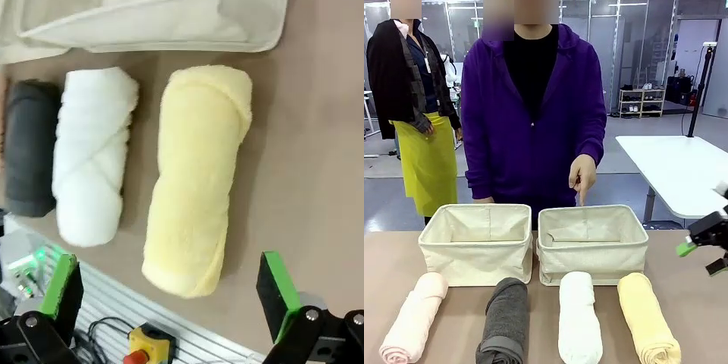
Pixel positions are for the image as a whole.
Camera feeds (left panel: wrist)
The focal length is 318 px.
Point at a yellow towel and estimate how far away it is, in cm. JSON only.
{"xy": [195, 181], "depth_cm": 26.8}
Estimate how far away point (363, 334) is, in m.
0.083
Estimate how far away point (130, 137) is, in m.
0.391
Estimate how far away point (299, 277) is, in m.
0.289
